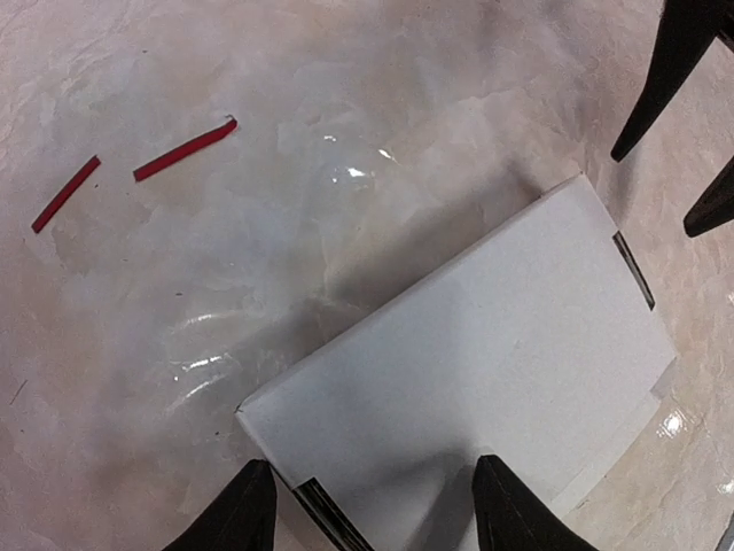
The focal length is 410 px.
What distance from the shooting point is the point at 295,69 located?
140 millimetres

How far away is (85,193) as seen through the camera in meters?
0.117

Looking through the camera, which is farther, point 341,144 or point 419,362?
point 341,144

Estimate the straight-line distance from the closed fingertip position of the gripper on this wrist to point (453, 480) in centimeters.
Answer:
2.1

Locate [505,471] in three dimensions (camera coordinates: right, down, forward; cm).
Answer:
(3.1, 4.5, 8.2)

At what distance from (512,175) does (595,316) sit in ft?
0.215

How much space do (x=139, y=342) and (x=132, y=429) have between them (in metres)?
0.028

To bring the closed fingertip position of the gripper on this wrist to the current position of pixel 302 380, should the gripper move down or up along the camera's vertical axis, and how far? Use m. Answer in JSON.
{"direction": "up", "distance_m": 0.026}

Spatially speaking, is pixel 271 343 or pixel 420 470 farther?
pixel 271 343

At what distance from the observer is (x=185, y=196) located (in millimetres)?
123

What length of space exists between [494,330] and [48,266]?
14.5cm

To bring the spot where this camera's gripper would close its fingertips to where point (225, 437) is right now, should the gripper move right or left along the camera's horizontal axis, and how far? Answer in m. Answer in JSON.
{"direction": "left", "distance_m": 0.045}

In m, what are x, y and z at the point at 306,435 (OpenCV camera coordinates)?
(-0.015, 0.038, 0.090)

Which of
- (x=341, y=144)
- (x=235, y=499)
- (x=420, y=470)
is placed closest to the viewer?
(x=235, y=499)

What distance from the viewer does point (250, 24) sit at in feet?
0.462

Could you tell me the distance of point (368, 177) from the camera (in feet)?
0.448

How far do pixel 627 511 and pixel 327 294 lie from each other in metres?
0.161

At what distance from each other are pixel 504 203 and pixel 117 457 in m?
0.162

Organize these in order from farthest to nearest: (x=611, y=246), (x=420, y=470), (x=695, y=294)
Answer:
(x=695, y=294), (x=611, y=246), (x=420, y=470)

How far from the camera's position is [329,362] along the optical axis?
9.5 centimetres

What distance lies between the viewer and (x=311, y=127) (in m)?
0.136

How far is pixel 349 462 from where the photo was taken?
0.091 m

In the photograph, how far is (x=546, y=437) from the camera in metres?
0.101

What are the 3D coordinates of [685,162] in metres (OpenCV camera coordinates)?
(0.184, -0.066, 0.179)

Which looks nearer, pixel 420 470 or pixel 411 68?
pixel 420 470

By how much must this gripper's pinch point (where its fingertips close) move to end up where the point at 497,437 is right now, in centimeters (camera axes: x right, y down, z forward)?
(3.3, -0.8, 0.5)

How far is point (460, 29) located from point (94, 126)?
16.1 centimetres
